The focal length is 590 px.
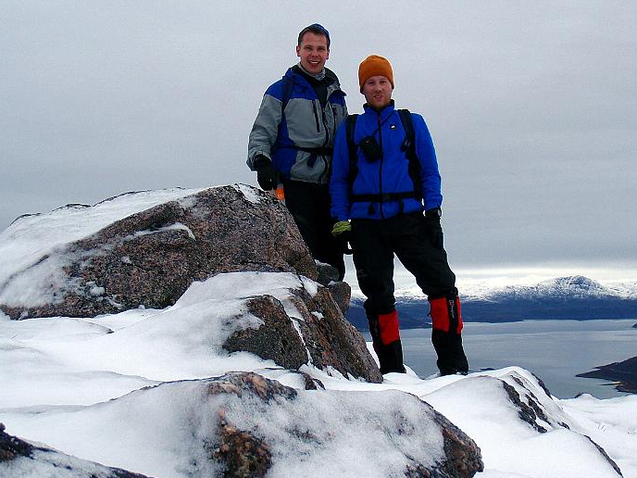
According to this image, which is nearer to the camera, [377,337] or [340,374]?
[340,374]

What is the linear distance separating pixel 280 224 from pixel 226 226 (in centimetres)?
63

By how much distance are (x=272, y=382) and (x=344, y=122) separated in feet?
15.0

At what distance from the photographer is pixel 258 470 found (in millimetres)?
2160

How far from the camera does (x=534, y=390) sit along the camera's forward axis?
5.64 m

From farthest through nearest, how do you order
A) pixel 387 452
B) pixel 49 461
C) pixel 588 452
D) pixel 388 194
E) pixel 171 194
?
pixel 171 194 > pixel 388 194 > pixel 588 452 > pixel 387 452 > pixel 49 461

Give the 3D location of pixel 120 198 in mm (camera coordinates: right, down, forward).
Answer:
(-2855, -584, 8770)

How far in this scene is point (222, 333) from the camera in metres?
4.05

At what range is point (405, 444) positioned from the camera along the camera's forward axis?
8.52ft

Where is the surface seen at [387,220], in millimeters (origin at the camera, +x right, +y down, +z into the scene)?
(761, -210, 6480)

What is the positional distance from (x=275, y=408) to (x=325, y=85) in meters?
5.21

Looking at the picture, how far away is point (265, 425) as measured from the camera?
2312 millimetres

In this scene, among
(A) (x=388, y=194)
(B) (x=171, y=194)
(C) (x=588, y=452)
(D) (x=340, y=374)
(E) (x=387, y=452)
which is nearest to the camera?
(E) (x=387, y=452)

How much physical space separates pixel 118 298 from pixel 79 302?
38 centimetres

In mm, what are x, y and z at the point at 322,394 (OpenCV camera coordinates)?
(21, 712, 2715)

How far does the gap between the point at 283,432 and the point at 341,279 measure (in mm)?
5744

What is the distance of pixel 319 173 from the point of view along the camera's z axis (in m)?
7.06

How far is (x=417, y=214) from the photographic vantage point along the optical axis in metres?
6.48

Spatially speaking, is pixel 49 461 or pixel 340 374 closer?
pixel 49 461

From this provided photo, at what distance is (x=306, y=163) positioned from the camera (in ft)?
22.9

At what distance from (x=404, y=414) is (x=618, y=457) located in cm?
295

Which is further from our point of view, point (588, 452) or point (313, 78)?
point (313, 78)

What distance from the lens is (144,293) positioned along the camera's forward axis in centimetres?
637
